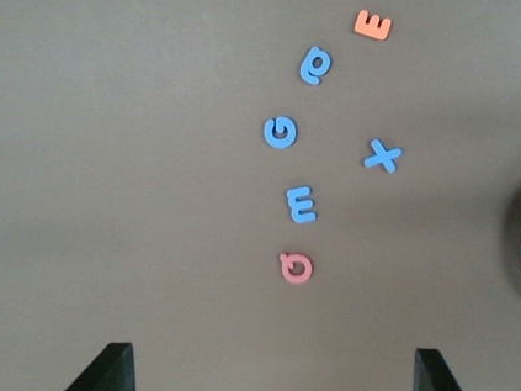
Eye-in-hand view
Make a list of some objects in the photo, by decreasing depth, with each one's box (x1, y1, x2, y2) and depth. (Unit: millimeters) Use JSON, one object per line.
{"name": "pink letter", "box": [280, 253, 313, 285], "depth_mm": 515}
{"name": "blue letter", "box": [286, 186, 317, 223], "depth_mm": 501}
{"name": "blue letter", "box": [264, 116, 297, 149], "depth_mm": 485}
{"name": "blue letter", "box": [363, 138, 403, 173], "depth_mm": 484}
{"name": "blue letter", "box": [299, 47, 331, 85], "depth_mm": 470}
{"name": "orange letter", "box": [355, 10, 392, 41], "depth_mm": 455}

